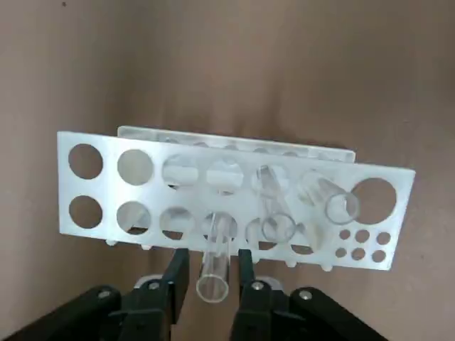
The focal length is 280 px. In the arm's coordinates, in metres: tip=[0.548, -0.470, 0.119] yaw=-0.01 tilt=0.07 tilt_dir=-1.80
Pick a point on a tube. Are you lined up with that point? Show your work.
Tube: pixel (216, 264)
Spot straight below the gripper: (214, 263)
Gap right in the picture ≈ 0.003 m
Gap up in the picture ≈ 0.008 m
Picture right, in the arm's axes = (cos(yaw), sin(yaw)) = (cos(-0.01), sin(-0.01)) = (1.000, -0.010)
Picture up, in the arm's axes = (-sin(yaw), cos(yaw)) = (0.010, 1.000)
Move = gap right * picture right + gap up * picture up = 0.003 * (1.000, -0.010) + 0.008 * (0.010, 1.000) = (0.003, 0.008) m
Target = tip + move = (0.548, -0.470) + (0.003, 0.008) = (0.551, -0.462) m
Distance to move = sqrt(0.003^2 + 0.008^2) = 0.009 m
Lined up (within 0.02 m)? 0.009 < 0.02, so yes
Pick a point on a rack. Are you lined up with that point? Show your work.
Rack: pixel (234, 199)
Spot straight below the gripper: (214, 263)
Gap right in the picture ≈ 0.012 m
Gap up in the picture ≈ 0.031 m
Picture right, in the arm's axes = (cos(yaw), sin(yaw)) = (cos(-0.01), sin(-0.01)) = (1.000, -0.010)
Picture up, in the arm's axes = (-sin(yaw), cos(yaw)) = (0.010, 1.000)
Move = gap right * picture right + gap up * picture up = 0.012 * (1.000, -0.010) + 0.031 * (0.010, 1.000) = (0.012, 0.031) m
Target = tip + move = (0.548, -0.470) + (0.012, 0.031) = (0.560, -0.439) m
Distance to move = sqrt(0.012^2 + 0.031^2) = 0.033 m
Lined up (within 0.02 m)? 0.033 >= 0.02, so no
